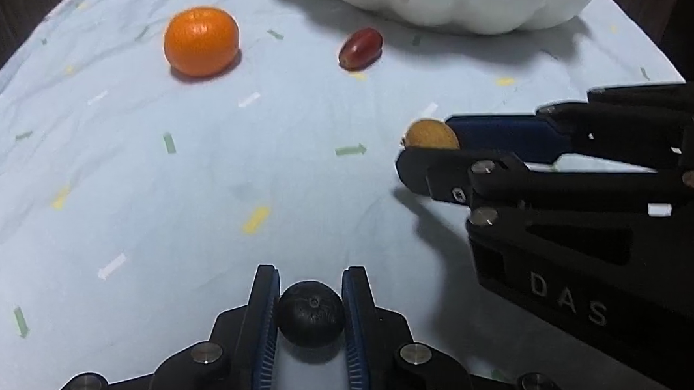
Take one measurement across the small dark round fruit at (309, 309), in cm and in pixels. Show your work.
Physical span ≈ 2.0 cm
Edges: (309, 280), (309, 348)
Span in the image = 348 - 280 = 68 px
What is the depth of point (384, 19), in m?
0.264
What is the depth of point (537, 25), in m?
0.229
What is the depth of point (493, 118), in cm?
14.2
